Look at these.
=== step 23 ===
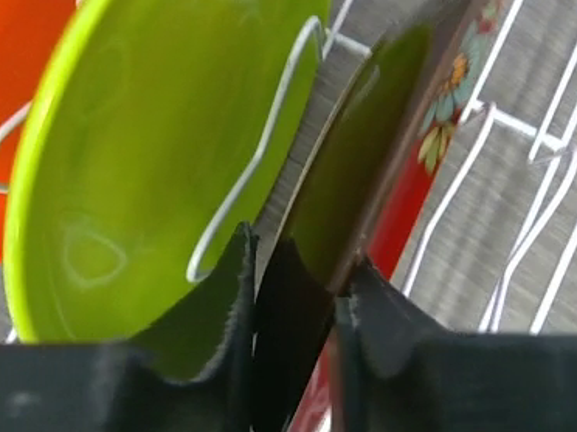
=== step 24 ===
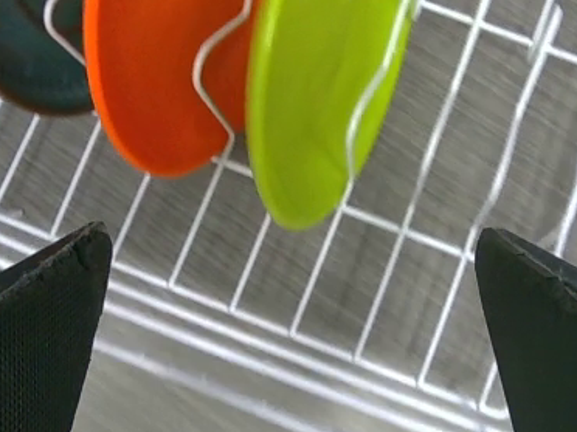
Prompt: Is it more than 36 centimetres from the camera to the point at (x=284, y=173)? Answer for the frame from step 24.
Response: no

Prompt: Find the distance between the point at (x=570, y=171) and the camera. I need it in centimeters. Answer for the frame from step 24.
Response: 30.3 centimetres

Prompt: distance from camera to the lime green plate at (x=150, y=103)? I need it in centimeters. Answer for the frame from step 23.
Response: 15.1 centimetres

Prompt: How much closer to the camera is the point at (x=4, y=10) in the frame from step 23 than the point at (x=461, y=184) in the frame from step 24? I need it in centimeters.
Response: 14.4 centimetres

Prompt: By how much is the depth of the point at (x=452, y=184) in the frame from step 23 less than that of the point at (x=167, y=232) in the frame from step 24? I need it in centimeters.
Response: 4.7 centimetres

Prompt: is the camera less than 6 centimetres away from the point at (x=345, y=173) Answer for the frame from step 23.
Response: no

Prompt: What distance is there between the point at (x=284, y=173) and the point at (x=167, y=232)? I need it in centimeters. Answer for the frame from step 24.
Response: 11.0 centimetres

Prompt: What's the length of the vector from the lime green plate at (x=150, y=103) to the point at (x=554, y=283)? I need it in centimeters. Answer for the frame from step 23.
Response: 19.5 centimetres

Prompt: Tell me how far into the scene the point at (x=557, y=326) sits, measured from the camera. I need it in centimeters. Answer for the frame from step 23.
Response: 26.4 centimetres

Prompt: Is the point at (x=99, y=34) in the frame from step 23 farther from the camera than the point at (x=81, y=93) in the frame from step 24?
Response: no

